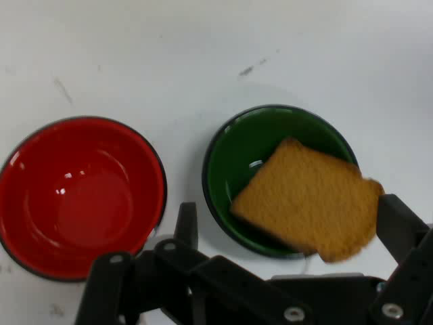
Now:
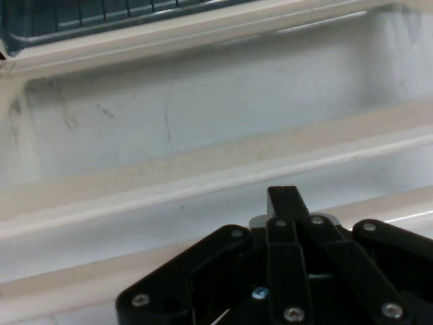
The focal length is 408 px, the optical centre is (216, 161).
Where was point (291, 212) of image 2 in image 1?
on the gripper
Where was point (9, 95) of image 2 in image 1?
out of view
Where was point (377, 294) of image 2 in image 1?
on the gripper
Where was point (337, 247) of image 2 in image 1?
on the gripper
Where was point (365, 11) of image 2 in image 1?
out of view
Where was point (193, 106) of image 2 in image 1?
out of view
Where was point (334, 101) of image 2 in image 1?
out of view
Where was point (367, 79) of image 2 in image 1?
out of view
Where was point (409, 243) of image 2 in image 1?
on the gripper
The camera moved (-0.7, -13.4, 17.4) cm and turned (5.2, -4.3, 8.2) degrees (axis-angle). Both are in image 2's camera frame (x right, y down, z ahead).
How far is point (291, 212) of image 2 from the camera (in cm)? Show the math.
In image 1: it moves with the camera, so can't triangulate
Depth by eye ≈ 16.0 cm
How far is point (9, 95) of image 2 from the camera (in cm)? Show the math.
In image 1: out of view, so can't triangulate
Depth by eye ≈ 43.6 cm
